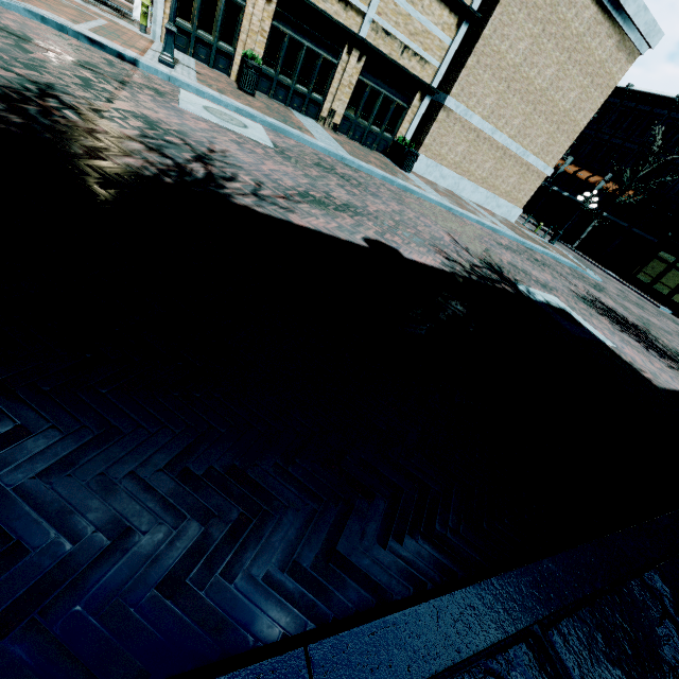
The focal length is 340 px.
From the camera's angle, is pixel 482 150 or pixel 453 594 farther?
pixel 482 150

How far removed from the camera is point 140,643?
1197 mm

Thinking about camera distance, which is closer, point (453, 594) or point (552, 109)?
point (453, 594)

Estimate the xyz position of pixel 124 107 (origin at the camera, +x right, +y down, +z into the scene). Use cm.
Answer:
(-345, -372, 545)

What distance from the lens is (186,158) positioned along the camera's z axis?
4965 mm

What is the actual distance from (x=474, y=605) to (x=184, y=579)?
137 centimetres

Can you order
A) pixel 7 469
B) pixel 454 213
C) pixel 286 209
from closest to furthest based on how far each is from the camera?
pixel 7 469
pixel 286 209
pixel 454 213

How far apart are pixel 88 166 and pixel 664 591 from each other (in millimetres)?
6153

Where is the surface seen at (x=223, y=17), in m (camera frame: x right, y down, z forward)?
(-4.19, -11.63, 12.26)

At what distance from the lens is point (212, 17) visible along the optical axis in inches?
482

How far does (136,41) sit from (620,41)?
21.9 meters

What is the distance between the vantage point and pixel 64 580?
1.23m

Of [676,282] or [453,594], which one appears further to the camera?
[676,282]

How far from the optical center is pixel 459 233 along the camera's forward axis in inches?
415

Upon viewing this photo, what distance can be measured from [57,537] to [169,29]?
1181 centimetres

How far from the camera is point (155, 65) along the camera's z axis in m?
8.47

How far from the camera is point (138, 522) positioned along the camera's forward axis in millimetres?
1456

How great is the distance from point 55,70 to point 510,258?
11955 millimetres

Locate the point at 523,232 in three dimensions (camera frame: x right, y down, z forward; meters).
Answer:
(10.75, -6.23, 19.83)

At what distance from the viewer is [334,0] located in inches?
500

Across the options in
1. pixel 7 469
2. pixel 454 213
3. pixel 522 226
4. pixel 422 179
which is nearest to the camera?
pixel 7 469

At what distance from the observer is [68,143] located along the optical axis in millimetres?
3721

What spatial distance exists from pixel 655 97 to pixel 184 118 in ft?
144
